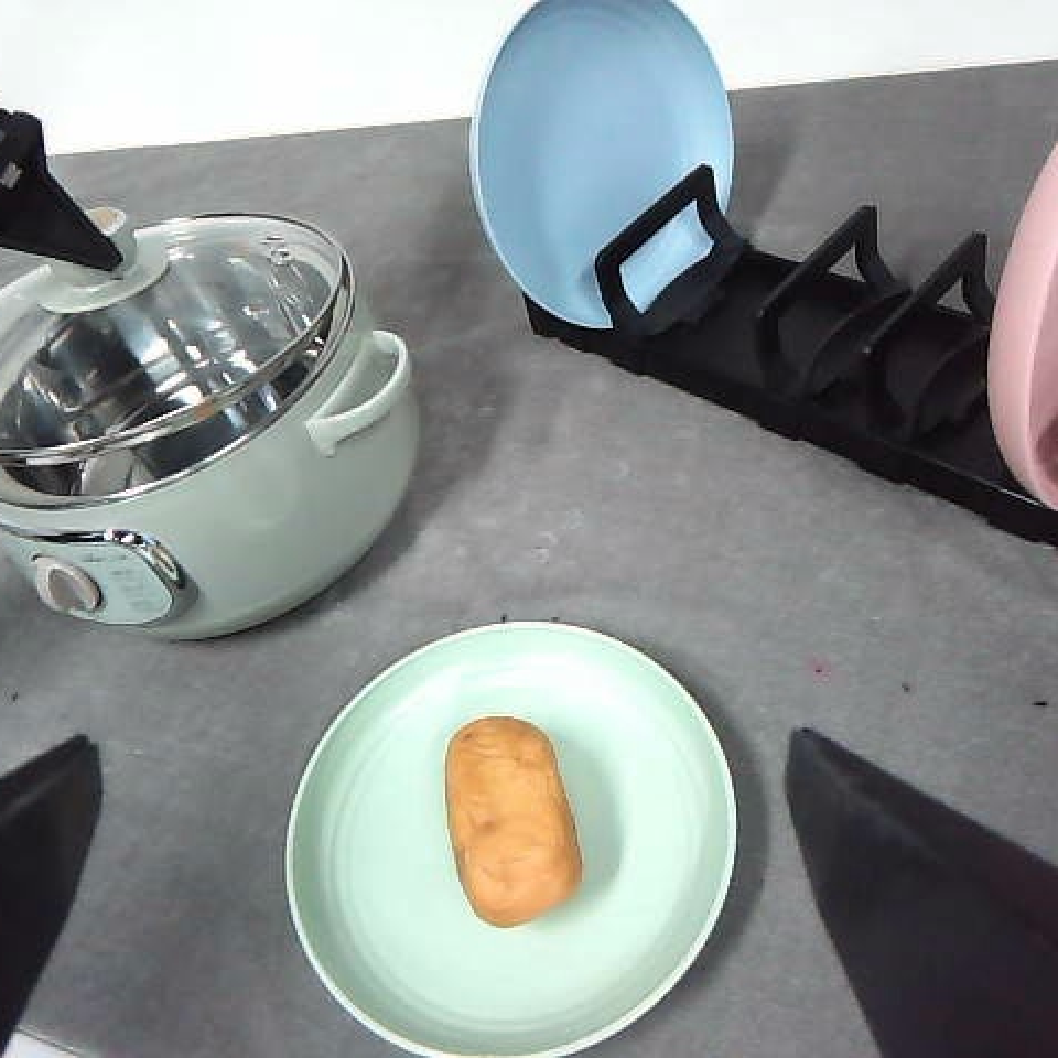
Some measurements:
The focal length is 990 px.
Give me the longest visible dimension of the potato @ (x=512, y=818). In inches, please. From one end to the other, the potato @ (x=512, y=818) is roughly 3.4 in.
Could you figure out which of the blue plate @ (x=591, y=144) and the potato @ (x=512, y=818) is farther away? Of the blue plate @ (x=591, y=144) and the potato @ (x=512, y=818), the one farther from the camera is the blue plate.
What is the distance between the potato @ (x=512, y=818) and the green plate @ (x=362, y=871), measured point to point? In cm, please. The potato @ (x=512, y=818) and the green plate @ (x=362, y=871) sit about 9.2 cm from each other.
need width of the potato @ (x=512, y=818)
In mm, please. The potato @ (x=512, y=818) has a width of 51 mm.
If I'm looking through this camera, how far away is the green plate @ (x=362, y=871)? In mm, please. The camera sees the green plate @ (x=362, y=871) at a depth of 458 mm.
